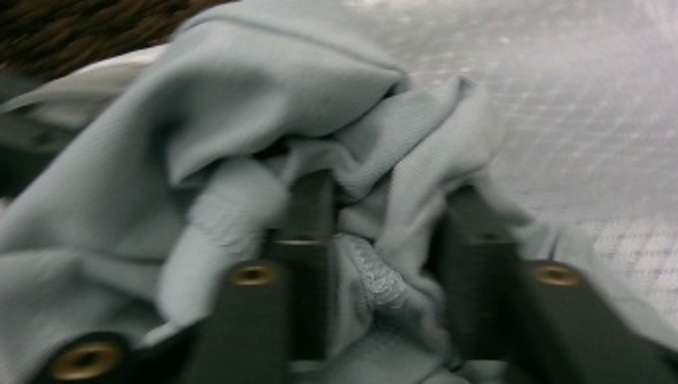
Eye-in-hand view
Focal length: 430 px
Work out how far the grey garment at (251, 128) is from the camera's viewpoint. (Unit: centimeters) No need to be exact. Looks like 8 cm.
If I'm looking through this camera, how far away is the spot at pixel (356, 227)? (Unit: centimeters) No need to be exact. Depth: 9 cm.
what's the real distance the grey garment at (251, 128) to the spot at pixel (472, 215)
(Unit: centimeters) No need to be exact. About 5 cm.
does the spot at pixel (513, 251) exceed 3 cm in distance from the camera yes
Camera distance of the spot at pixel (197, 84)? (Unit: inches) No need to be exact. Approximately 3 in.
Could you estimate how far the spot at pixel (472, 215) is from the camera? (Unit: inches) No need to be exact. It's 3 in away.
